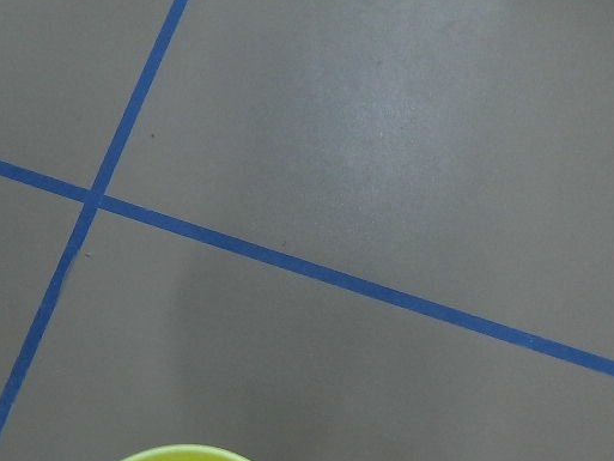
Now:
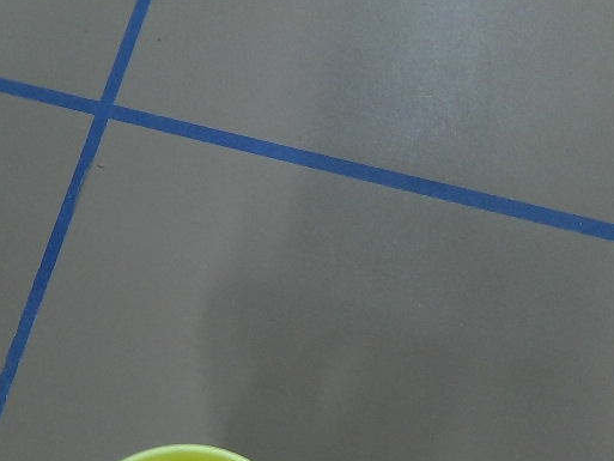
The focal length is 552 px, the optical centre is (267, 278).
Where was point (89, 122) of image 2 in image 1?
[78, 210]
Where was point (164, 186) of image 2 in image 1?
[151, 279]
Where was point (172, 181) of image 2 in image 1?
[160, 275]
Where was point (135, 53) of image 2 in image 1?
[128, 146]
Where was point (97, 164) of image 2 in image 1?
[84, 253]
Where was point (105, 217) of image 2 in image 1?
[90, 306]
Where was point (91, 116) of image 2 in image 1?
[81, 204]
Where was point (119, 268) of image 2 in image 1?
[101, 359]
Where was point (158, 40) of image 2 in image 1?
[151, 135]
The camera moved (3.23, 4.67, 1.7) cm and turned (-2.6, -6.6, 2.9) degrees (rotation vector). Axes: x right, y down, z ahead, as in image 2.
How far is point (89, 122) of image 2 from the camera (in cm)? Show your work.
In image 1: (78, 210)
Lens distortion: small
With the camera's turn undone = (78, 210) rotated by (2.6, 6.6, -2.9) degrees = (142, 195)
Parallax in y = 195 - 122 = 73 px
Pixels from centre = 195 - 278 = -83 px
Depth = (focal length * move down - pixels from centre * move ahead) / parallax = (552 * 4.67 - (-83) * 1.7) / 73 = (2577.84 - (-141.1)) / 73 = 2718.94 / 73 = 37.2 cm
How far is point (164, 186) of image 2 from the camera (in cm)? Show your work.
In image 1: (151, 279)
Lens distortion: small
With the camera's turn undone = (151, 279) rotated by (2.6, 6.6, -2.9) degrees = (216, 258)
Parallax in y = 258 - 186 = 72 px
Pixels from centre = 258 - 278 = -20 px
Depth = (focal length * move down - pixels from centre * move ahead) / parallax = (552 * 4.67 - (-20) * 1.7) / 72 = (2577.84 - (-34)) / 72 = 2611.84 / 72 = 36.3 cm
